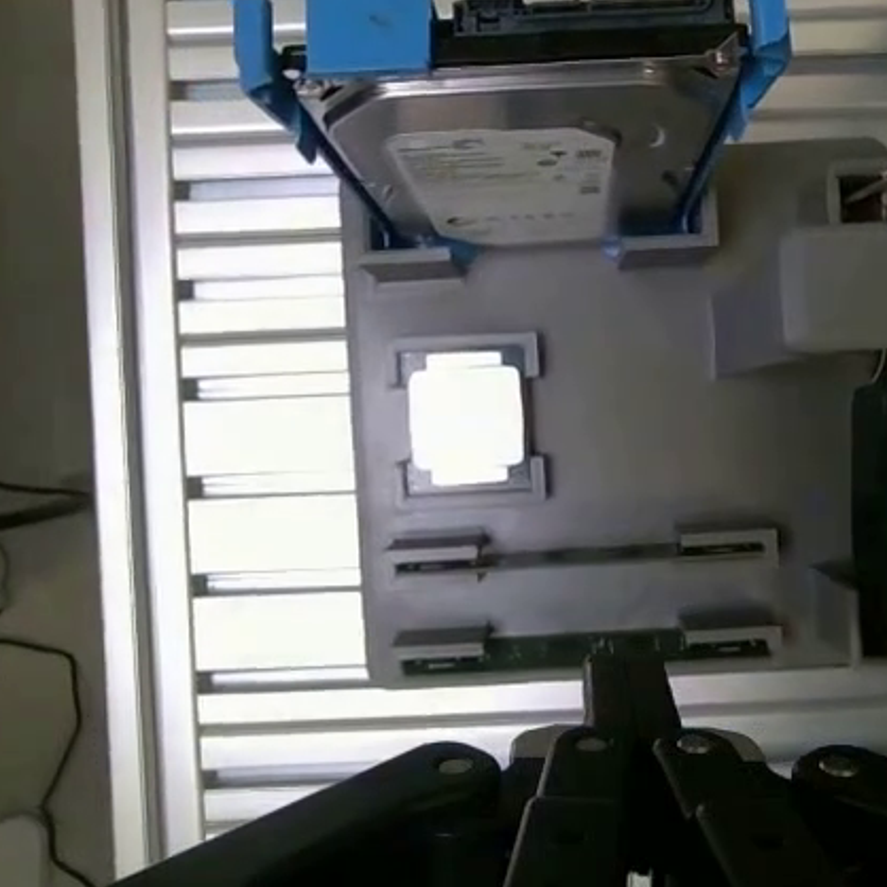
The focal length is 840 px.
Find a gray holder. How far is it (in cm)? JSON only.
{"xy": [754, 459], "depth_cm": 32.6}
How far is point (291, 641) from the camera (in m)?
0.34
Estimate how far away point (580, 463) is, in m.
0.33
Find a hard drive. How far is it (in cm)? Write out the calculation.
Pixel: (510, 149)
Opposite edges: (275, 118), (749, 110)
Size in pixels = sqrt((749 - 275)^2 + (118 - 110)^2) = 474 px
True size: about 11.1 cm
Distance from the camera = focal length * true size / size in pixels = 840 * 11.1 / 474 = 19.7 cm
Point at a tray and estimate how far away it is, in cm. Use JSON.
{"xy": [627, 440], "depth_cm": 32.7}
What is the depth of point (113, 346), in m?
0.34
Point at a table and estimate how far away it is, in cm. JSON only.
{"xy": [268, 546], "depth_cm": 33.7}
